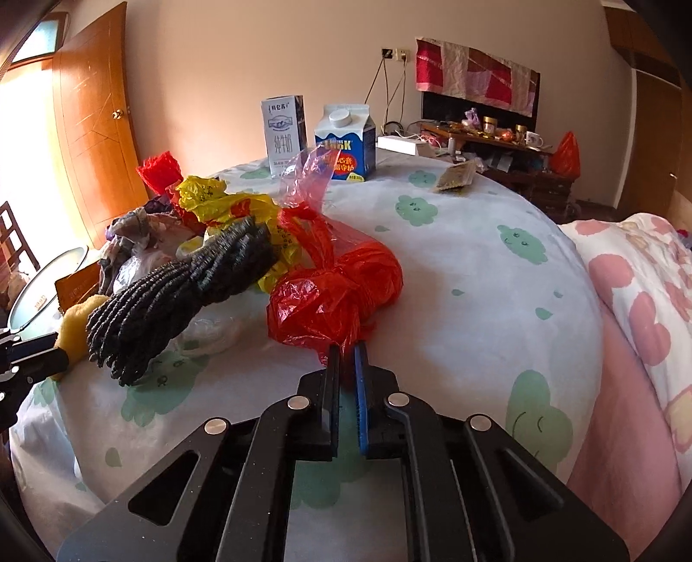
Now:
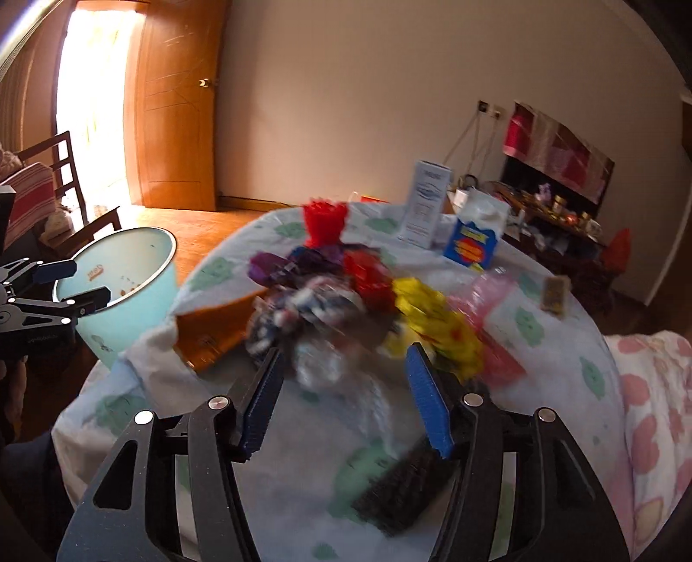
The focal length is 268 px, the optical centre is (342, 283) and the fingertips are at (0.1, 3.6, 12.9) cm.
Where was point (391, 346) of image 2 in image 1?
[189, 246]
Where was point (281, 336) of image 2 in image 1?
[110, 267]
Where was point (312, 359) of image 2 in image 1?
[122, 274]
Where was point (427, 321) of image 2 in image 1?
[198, 205]
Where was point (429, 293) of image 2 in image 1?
[202, 181]
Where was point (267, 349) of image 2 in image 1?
[104, 282]
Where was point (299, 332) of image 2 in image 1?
[123, 260]
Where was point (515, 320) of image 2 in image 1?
[395, 208]
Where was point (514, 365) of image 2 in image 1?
[372, 242]
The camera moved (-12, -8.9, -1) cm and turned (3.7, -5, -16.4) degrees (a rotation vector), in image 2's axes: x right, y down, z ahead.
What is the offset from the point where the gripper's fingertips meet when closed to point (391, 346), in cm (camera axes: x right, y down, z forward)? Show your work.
Match in image 1: (189, 246)
Lens distortion: too large to triangulate
Depth by eye ≈ 18.7 cm
Right of the camera ≈ 3.5 cm
Down from the camera ≈ 4.6 cm
From the fingertips = (right, down, depth) − fingertips = (3.5, 4.6, 18.7) − (0.1, 3.6, 12.9) = (3.4, 1.0, 5.8) cm
Between the fingers? no
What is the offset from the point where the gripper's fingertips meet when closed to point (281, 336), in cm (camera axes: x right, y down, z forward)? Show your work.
Match in image 1: (110, 267)
Lens distortion: too large to triangulate
Depth by eye ≈ 18.1 cm
Right of the camera = (x − centre x) × depth / focal length = (281 − 342) × 18.1 / 268 = -4.1 cm
Down from the camera = (y − centre y) × depth / focal length = (336 − 283) × 18.1 / 268 = 3.6 cm
From the fingertips = (right, down, depth) − fingertips = (-4.1, 3.6, 18.1) − (0.1, 3.6, 12.9) = (-4.2, 0.0, 5.2) cm
Between the fingers? no
